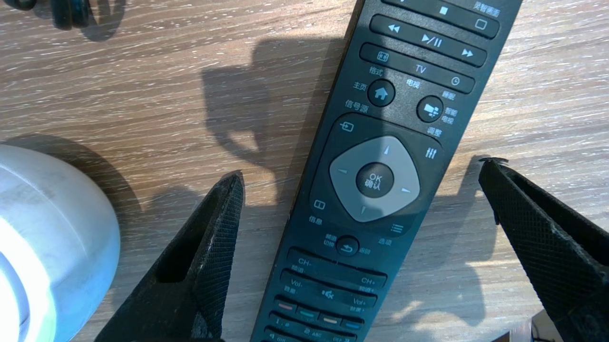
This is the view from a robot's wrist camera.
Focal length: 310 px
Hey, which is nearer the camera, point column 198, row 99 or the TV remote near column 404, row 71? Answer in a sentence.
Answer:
Pretty sure it's the TV remote near column 404, row 71.
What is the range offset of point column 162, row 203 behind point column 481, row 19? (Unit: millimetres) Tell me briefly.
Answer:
Looks like 52 mm.
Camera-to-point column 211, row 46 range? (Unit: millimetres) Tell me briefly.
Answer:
About 124 mm from the camera.
